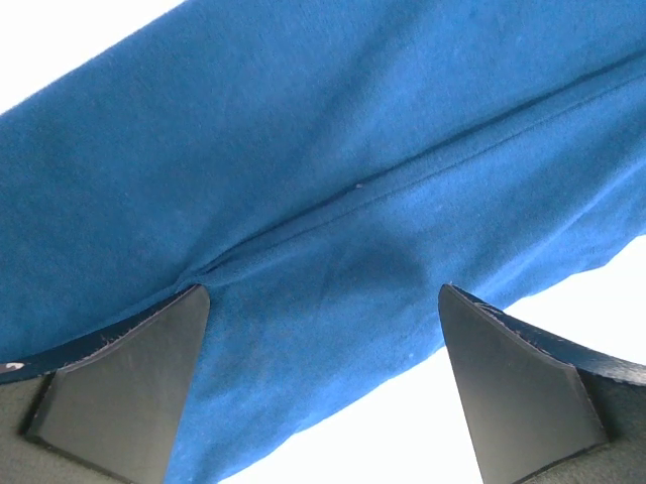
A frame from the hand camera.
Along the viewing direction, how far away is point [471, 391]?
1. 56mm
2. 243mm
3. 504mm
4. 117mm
4
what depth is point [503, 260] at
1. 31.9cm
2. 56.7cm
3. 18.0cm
3
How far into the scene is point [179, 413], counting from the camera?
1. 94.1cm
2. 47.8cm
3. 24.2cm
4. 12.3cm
4
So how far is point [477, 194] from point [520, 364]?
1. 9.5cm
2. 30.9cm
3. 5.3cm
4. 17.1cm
1
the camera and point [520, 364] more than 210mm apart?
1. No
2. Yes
1
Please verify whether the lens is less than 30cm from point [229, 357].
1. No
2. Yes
2
